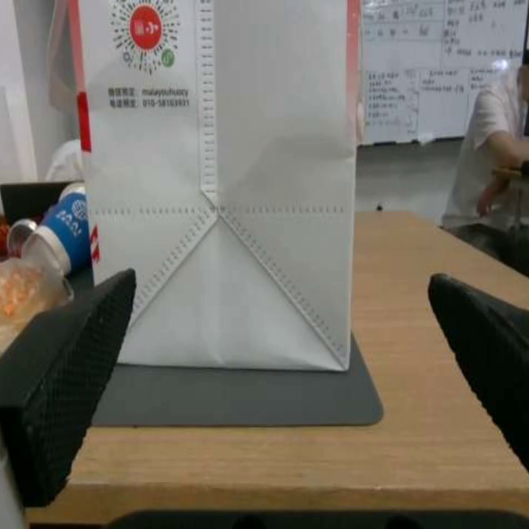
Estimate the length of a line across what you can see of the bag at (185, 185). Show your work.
Physical size ≈ 19.0 cm
Edges: (86, 185), (354, 185)
Size in pixels = 354 − 86 = 268 px
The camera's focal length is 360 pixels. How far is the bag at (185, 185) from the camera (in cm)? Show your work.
Distance = focal length × physical size ÷ size in pixels = 360 × 19.0 ÷ 268 = 25.5 cm
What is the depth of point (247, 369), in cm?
27.0
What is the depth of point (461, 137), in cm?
241.9
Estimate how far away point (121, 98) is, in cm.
24.6
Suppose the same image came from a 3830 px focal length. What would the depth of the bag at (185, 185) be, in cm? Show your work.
Distance = focal length × physical size ÷ size in pixels = 3830 × 19.0 ÷ 268 = 271.5 cm
